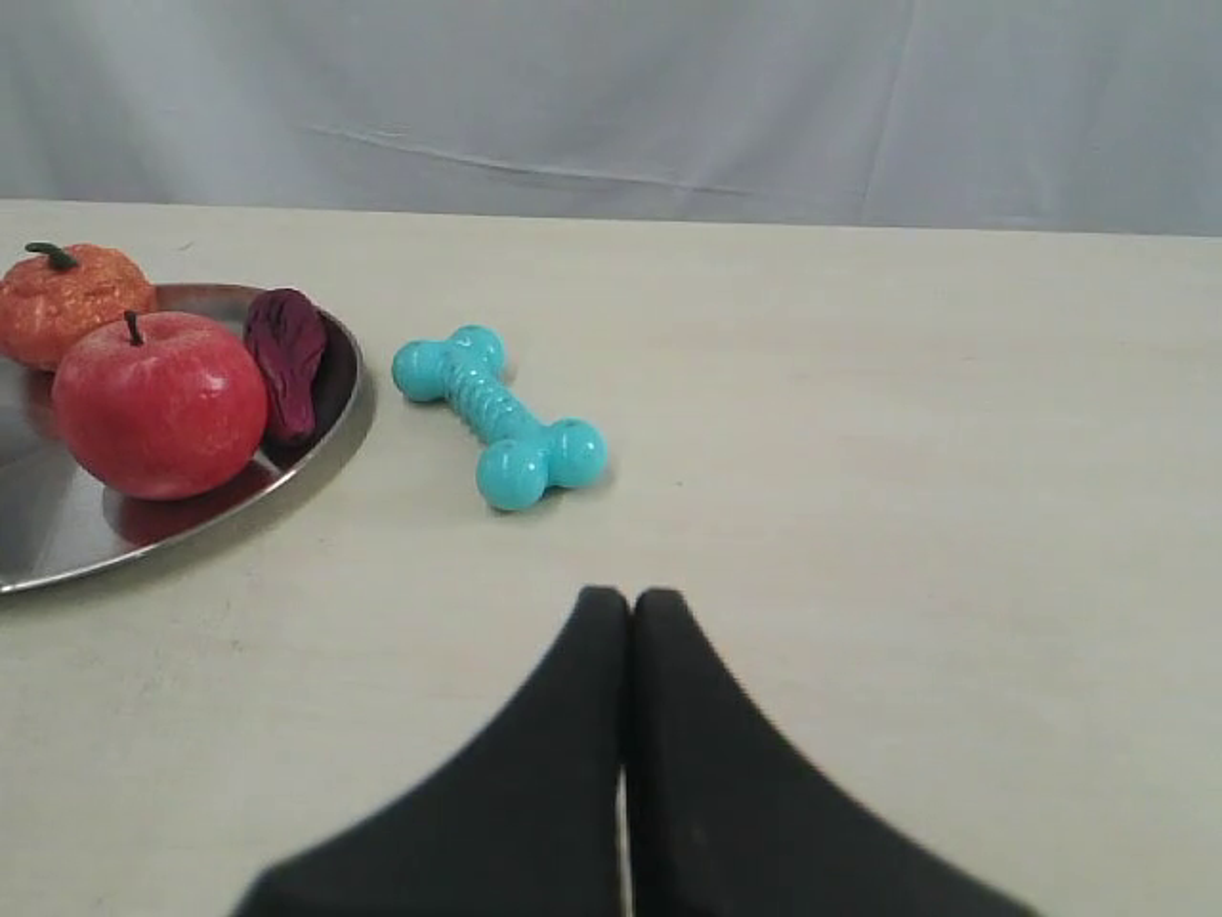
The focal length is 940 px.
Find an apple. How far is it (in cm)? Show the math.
Location: (159, 396)
Edges: (159, 314), (159, 499)
Apparent span = 499 - 314 = 185 px
Physical span ≈ 8.1 cm
Depth = focal length * physical span / apparent span = 940 * 8.1 / 185 = 41.2 cm
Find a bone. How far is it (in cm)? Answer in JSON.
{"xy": [527, 457], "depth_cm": 39.8}
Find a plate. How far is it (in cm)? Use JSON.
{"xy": [65, 526], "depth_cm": 40.2}
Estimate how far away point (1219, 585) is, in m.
0.37
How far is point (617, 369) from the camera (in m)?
0.51
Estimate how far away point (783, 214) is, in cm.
102.1
